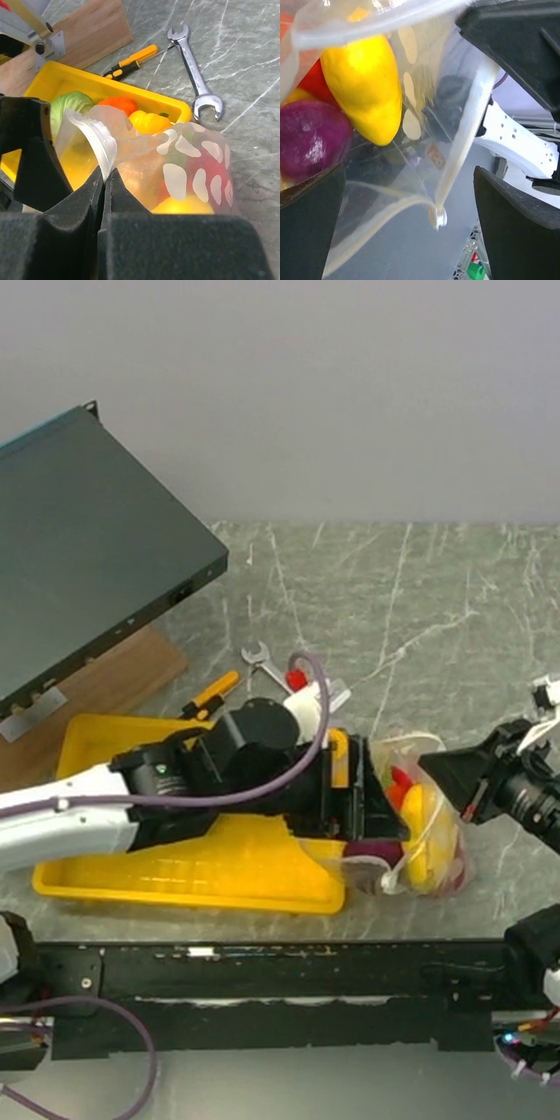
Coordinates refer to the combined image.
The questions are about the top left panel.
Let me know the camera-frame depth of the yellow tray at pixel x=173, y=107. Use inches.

I'd say 14.4 inches.

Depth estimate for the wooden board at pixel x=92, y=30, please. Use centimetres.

58.9 centimetres from the camera.

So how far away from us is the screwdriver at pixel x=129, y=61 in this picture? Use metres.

Roughly 0.502 metres.

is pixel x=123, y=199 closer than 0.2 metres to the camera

yes

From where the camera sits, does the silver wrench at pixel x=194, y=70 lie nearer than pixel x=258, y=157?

no

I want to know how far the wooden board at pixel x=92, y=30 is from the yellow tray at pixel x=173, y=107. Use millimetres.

My estimate is 349 millimetres.

